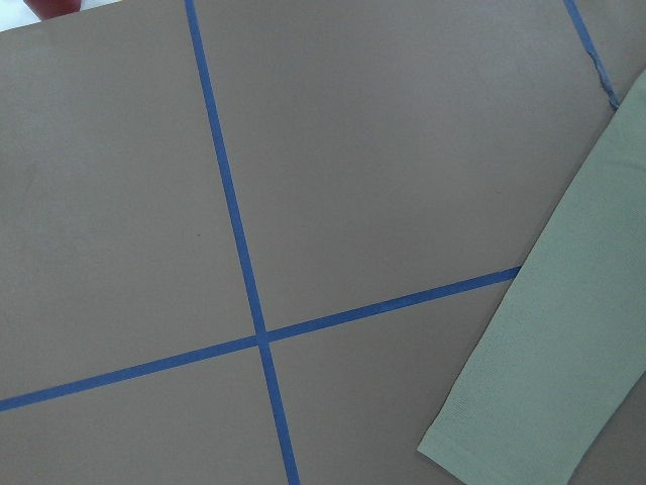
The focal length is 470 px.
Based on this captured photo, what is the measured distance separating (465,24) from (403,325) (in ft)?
1.073

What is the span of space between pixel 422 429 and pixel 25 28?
1.951ft

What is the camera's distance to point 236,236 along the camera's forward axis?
1.518 ft

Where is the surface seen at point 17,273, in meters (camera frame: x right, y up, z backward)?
(-0.303, -0.028, -0.463)

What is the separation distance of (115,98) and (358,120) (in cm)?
25.9

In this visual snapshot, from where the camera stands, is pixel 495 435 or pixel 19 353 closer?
pixel 495 435

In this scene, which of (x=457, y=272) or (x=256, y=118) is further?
(x=256, y=118)

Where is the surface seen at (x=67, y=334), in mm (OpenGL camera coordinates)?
(-245, -86, -449)

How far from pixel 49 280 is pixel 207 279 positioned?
0.156m

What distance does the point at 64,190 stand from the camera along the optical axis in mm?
479

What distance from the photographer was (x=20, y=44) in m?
0.517

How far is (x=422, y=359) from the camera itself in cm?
43.2

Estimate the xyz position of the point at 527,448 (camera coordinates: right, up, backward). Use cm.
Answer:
(17.9, -17.8, -41.2)

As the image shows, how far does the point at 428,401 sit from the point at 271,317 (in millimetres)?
163

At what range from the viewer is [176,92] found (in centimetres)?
49.8

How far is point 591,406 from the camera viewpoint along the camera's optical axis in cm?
41.7

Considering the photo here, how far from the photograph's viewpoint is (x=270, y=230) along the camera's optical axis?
0.463m

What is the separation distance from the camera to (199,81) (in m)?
0.500

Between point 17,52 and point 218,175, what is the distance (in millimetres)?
274

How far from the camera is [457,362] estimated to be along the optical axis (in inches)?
16.95
